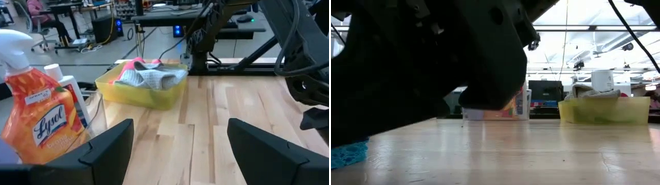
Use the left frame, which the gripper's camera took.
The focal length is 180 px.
Do you need to move left to be aligned with the orange spray bottle at pixel 39,120? (yes/no) Yes
How far ahead along the tool axis is the orange spray bottle at pixel 39,120 from the TCP? No need to be exact. Tell me briefly. Approx. 170mm.
